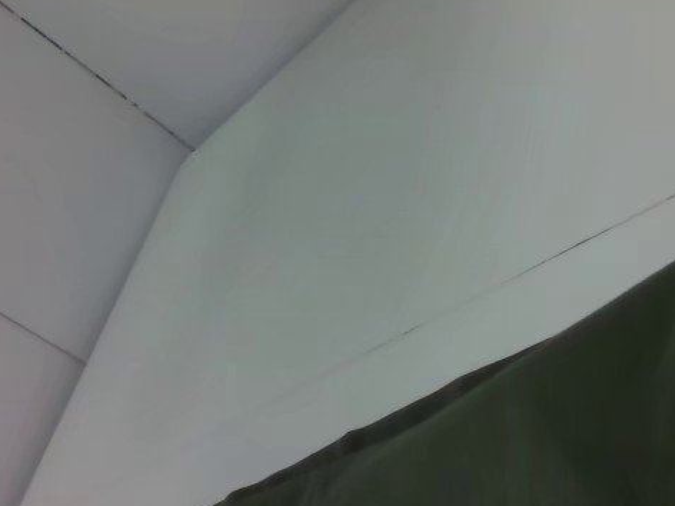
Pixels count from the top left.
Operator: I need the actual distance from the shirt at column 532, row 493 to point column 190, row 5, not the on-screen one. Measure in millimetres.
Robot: 872 mm
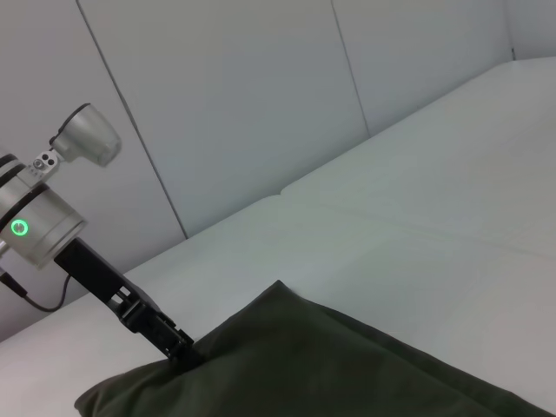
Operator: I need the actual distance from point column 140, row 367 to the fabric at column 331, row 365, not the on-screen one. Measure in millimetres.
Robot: 194 mm
